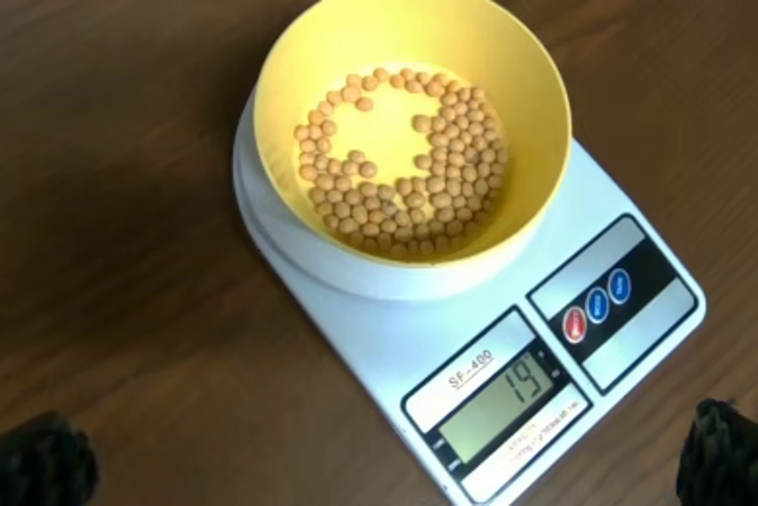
axial distance tip to the pale yellow round bowl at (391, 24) - 8.4 inches
hand lateral shift for the scale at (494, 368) - Right: 1.8 inches
the scale along-axis offset from the gripper tips - 5.8 inches
up-down alignment to the pale yellow round bowl, tool frame - Up: 1.2 inches
